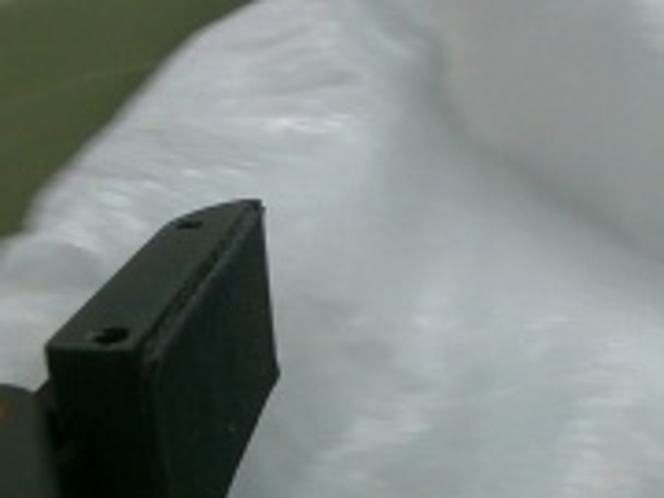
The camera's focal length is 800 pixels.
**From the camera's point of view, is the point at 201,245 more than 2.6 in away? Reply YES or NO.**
YES

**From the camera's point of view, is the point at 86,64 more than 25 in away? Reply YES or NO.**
NO

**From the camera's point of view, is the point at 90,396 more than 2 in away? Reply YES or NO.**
YES

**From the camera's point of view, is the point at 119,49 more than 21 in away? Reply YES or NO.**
NO

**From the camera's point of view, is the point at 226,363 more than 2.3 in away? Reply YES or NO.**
YES

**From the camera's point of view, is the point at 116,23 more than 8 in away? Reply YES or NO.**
YES

